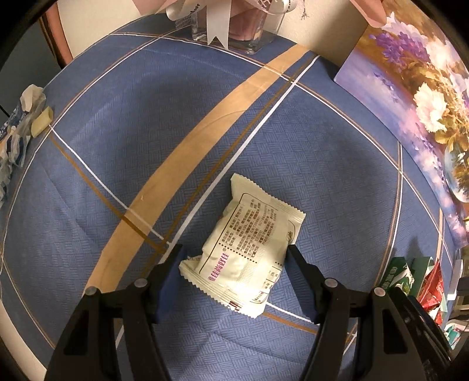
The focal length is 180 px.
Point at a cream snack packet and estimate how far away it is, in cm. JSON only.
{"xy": [246, 252], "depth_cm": 11.0}
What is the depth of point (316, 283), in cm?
7.6
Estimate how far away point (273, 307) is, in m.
0.118
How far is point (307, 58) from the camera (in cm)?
21.0
